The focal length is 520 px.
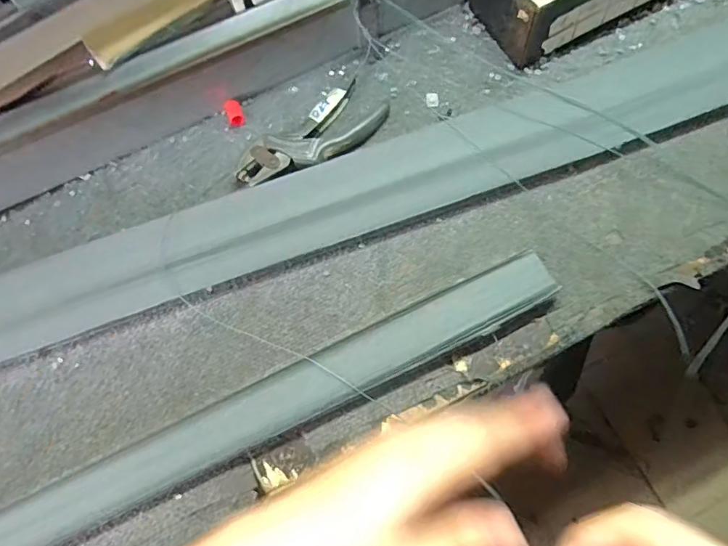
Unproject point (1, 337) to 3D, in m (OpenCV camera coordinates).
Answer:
(-0.363, 0.064, 0.513)

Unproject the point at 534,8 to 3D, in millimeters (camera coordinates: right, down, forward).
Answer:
(175, -271, 539)

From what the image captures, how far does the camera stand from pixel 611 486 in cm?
138.2

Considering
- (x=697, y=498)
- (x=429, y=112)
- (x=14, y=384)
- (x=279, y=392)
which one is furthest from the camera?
(x=697, y=498)

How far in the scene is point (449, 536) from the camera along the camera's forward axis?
0.716 feet

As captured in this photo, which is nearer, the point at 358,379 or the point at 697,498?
the point at 358,379

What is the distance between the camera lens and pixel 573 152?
1.757 feet

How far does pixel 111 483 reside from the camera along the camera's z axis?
443 millimetres

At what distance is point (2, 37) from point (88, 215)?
0.18 meters

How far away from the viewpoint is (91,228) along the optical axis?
1.812 ft

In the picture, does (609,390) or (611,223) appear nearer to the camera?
(611,223)

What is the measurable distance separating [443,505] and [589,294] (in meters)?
0.34

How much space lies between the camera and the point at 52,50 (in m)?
0.52

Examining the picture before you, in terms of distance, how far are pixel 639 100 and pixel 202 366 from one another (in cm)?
52.8

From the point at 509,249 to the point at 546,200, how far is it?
7.3 centimetres

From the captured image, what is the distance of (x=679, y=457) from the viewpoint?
4.571 feet

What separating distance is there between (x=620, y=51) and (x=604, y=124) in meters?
0.12

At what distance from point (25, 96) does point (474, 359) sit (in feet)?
1.72

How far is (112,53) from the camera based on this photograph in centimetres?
52.1

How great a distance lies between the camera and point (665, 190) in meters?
0.55

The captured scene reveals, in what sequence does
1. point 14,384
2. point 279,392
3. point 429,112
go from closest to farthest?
point 279,392, point 14,384, point 429,112

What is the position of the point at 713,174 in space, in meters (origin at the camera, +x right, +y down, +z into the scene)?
(0.365, -0.103, 0.550)

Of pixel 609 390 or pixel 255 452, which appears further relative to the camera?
pixel 609 390
